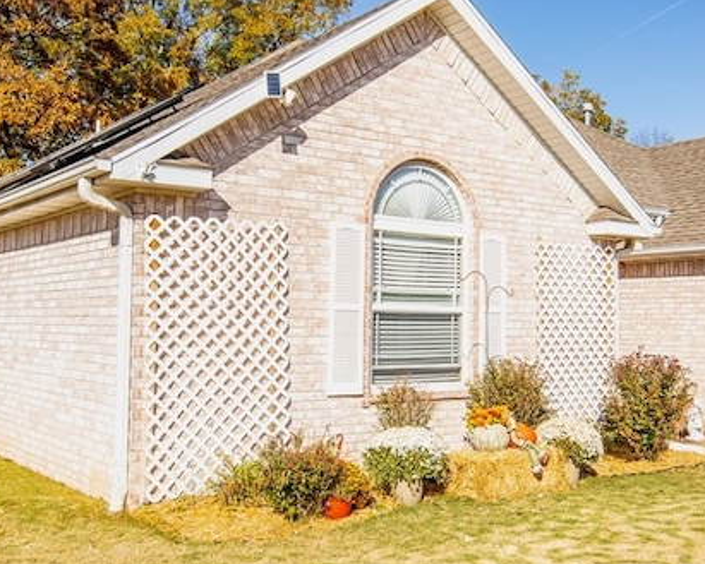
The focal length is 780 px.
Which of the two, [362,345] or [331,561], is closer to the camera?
[331,561]

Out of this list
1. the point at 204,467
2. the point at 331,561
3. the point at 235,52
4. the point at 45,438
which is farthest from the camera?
the point at 235,52

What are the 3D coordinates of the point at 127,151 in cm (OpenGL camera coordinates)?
(-204, 118, -704)

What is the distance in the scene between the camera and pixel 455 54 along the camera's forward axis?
10.2m

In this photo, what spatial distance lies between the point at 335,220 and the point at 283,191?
717mm

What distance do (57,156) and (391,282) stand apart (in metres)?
5.81

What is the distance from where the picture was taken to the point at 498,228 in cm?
1040

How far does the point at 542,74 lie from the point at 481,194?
26.8 meters

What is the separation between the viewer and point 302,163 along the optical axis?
8.60m

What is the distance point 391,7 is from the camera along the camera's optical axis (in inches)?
361

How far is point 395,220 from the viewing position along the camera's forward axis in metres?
9.41

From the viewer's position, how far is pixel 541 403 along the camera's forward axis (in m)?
10.0

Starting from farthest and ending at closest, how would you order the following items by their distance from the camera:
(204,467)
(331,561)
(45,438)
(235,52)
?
(235,52) > (45,438) > (204,467) > (331,561)

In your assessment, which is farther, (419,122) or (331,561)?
(419,122)

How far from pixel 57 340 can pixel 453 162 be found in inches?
208

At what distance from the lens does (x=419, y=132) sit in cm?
966

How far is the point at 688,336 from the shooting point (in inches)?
587

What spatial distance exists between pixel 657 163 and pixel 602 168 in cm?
1007

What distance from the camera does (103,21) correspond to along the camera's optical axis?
2426 cm

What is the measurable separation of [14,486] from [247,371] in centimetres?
304

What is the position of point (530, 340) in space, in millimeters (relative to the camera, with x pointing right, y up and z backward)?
(2435, -798, -10700)

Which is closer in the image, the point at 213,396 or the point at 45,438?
the point at 213,396

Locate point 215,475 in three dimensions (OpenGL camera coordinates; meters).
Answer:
(-1.36, -1.93, -7.70)
